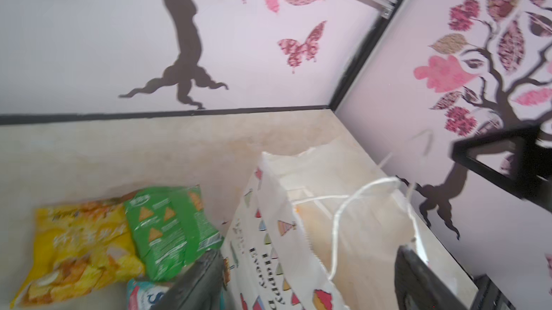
(1) How far forward is the green packet @ column 174, row 232, measured from the fingertips along where the gripper points? I need it in cm.
Solution: 20.4 cm
(2) hmm, the green packet @ column 174, row 232... left of my hand or right?
Solution: left
(3) How much do the fingers need to go left or right to get in line with the white paper bag @ column 289, row 307? I need it in cm.
Solution: left 1.5 cm
(4) Along the viewing direction, how far away is the white paper bag @ column 289, row 307? I need it in cm.
Solution: 23.4 cm
(5) On the wrist camera, does the arm need to shift up or down to be pointed dead at the white paper bag @ column 289, row 307?
Solution: down
